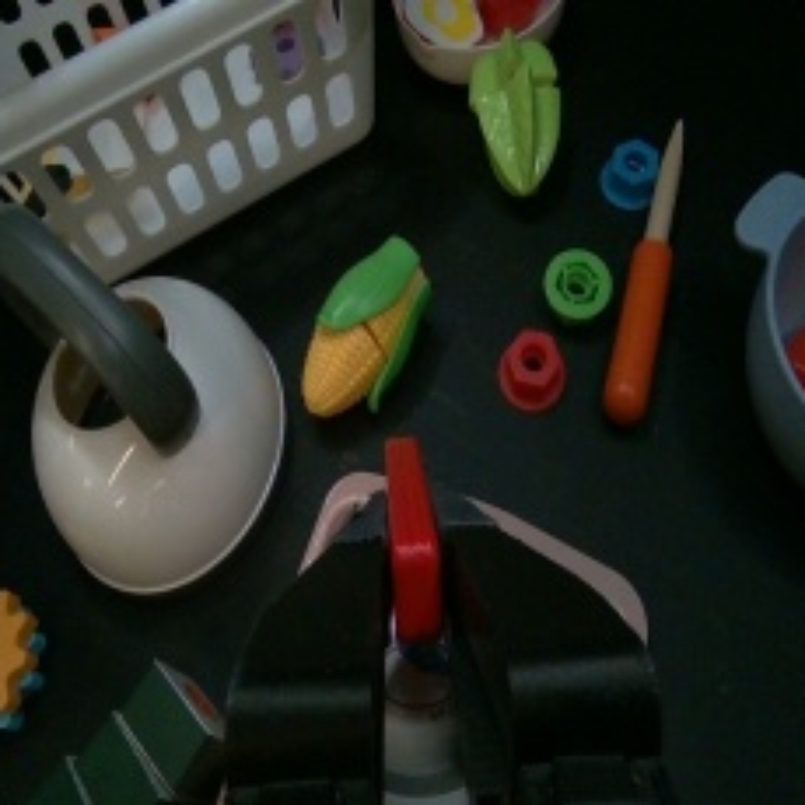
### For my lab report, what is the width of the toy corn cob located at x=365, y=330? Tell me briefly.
To grasp the toy corn cob located at x=365, y=330, the gripper must open about 4.5 cm.

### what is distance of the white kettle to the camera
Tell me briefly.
In camera coordinates, the white kettle has a depth of 23.2 cm.

